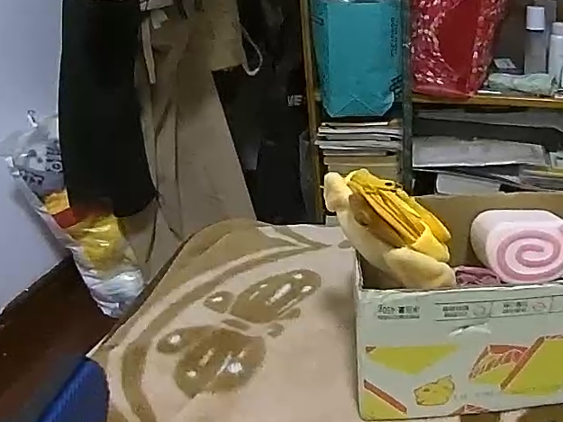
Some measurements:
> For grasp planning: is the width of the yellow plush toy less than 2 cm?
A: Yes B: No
B
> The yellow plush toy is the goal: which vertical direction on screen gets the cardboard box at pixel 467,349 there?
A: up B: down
A
